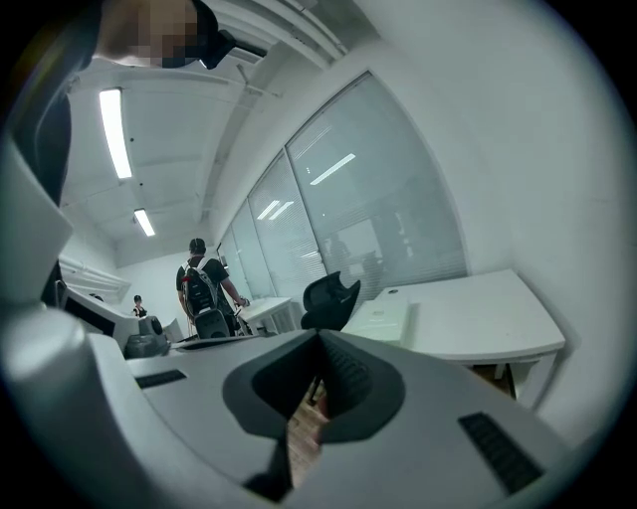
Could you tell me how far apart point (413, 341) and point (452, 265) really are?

~61 centimetres

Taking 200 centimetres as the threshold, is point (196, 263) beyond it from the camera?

nope

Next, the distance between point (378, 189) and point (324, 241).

~62 centimetres

